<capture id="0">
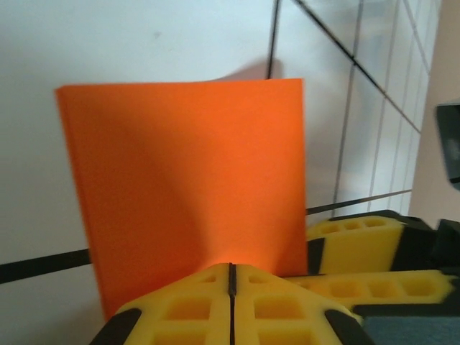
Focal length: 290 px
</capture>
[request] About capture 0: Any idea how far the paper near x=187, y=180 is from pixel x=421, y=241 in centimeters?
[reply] About 12.5 centimeters.
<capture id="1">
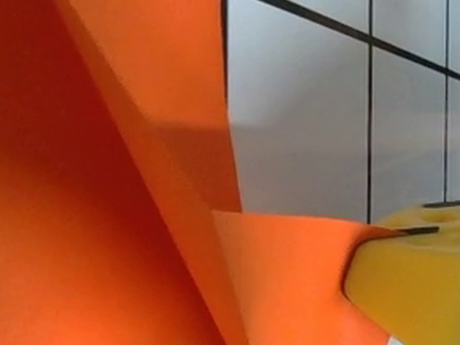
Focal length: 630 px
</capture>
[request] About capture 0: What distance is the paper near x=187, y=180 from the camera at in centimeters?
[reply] About 8.8 centimeters.
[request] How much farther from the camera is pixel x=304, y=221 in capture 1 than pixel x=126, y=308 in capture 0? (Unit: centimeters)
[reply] 7.4 centimeters.
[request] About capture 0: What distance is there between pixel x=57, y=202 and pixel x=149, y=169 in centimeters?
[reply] About 2.4 centimeters.
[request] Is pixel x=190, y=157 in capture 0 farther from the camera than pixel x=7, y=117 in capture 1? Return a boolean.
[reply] False
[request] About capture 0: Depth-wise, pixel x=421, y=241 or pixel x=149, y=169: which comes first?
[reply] Pixel x=149, y=169.
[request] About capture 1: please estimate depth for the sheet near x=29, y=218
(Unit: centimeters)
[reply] About 12.9 centimeters.
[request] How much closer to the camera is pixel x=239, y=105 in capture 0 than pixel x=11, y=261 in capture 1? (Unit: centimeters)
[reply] 2.9 centimeters.
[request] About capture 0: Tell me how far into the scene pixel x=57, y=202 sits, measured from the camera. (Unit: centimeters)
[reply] About 6.1 centimeters.
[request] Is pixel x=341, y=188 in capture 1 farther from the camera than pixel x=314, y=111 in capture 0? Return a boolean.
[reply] True
